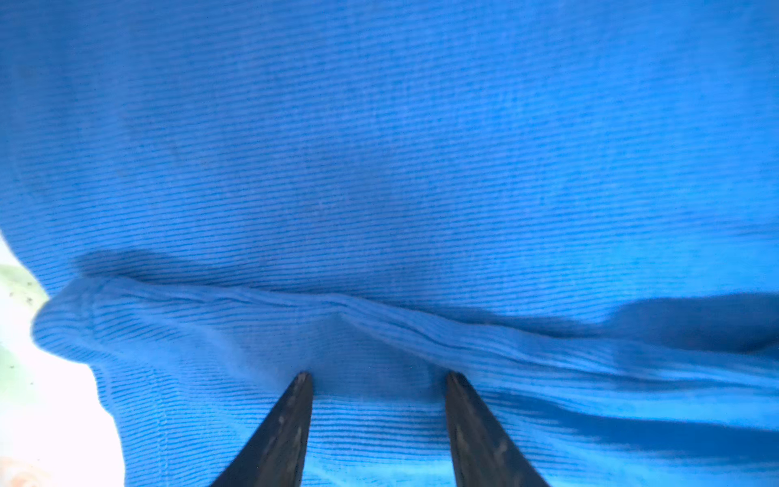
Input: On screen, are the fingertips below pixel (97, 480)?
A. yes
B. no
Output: B. no
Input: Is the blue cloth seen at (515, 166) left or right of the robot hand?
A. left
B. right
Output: B. right
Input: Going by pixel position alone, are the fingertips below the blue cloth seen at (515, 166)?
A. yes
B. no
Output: A. yes
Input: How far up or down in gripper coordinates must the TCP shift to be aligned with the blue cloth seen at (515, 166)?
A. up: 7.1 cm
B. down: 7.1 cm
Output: A. up: 7.1 cm
